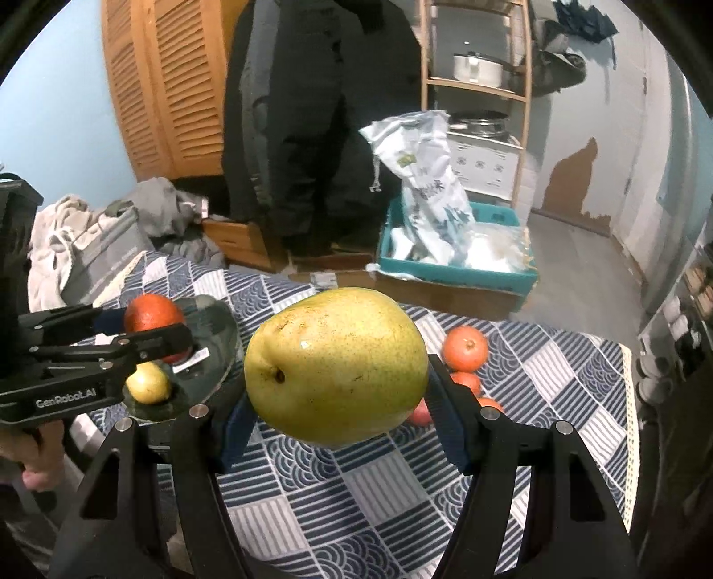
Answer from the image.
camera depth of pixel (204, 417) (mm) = 69
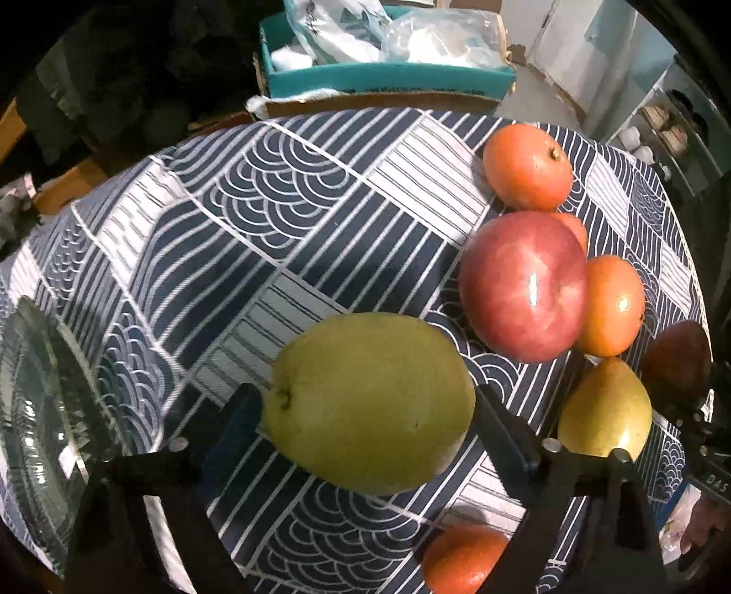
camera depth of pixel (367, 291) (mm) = 145
